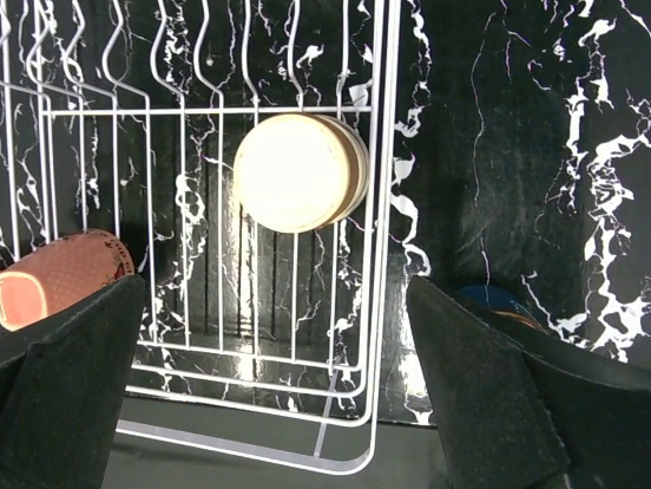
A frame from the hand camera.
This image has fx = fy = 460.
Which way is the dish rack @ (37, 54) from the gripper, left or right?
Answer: left
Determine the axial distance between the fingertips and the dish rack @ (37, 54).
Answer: 29.2 cm
